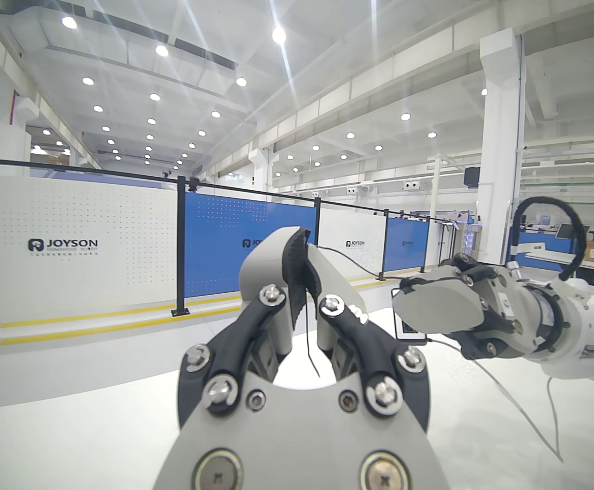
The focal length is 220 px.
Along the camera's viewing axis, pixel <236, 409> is 6 centimeters out.
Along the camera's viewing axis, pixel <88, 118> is 540 centimeters out.
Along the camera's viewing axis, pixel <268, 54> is 433 centimeters out.
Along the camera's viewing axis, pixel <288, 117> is 618 centimeters out.
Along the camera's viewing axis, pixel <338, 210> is 281 centimeters out.
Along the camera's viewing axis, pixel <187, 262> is 186 centimeters out.
